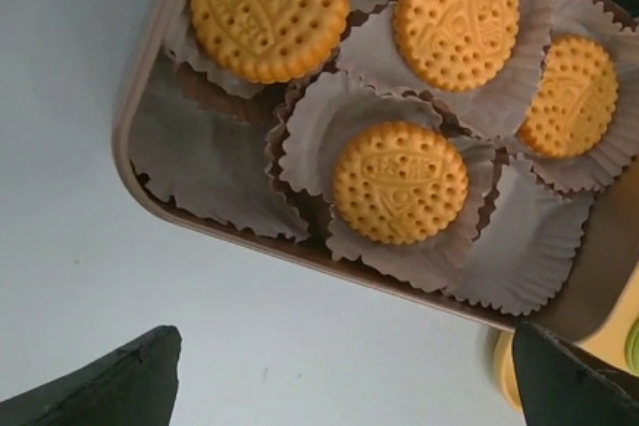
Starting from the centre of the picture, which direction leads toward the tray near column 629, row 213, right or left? right
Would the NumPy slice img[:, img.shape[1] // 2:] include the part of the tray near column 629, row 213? yes
